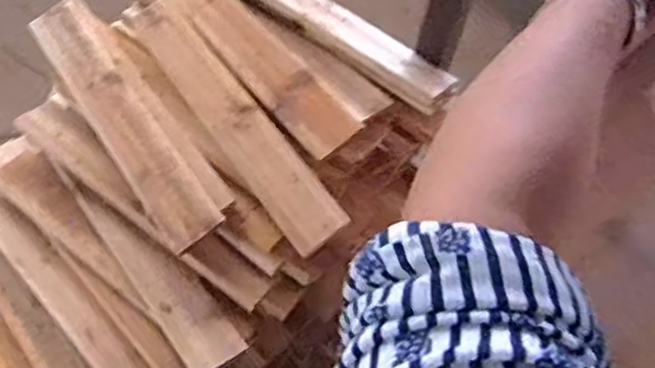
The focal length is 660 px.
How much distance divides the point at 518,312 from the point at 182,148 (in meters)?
0.840

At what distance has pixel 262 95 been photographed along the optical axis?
40.48 inches

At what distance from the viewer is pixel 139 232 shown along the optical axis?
1.015 m

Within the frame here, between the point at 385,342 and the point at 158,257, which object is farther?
the point at 158,257

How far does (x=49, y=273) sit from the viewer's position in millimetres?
1003

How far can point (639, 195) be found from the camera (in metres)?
0.407

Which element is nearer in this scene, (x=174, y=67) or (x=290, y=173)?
(x=290, y=173)

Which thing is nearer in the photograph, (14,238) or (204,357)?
(204,357)

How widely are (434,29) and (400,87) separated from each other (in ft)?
0.363

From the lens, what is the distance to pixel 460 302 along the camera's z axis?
0.236m

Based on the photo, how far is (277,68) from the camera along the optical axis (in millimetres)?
1031

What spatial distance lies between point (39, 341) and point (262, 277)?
35.9 cm

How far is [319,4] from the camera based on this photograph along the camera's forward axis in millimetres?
1114

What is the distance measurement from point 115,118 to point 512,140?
0.848 meters

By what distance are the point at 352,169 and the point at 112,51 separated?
1.505ft

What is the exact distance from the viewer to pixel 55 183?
1.056 meters

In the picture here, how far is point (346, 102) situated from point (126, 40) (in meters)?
0.413

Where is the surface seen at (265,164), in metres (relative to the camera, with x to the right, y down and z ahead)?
(-0.094, -0.030, 0.989)

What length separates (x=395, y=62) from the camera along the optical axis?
1049 millimetres

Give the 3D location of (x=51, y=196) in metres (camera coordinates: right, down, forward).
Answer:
(-0.453, 0.021, 1.048)

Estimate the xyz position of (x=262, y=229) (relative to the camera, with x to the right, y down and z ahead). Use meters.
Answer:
(-0.098, 0.067, 0.995)

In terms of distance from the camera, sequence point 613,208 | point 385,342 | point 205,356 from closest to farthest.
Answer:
point 385,342
point 613,208
point 205,356

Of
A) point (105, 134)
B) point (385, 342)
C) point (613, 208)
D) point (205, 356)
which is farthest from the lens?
point (105, 134)
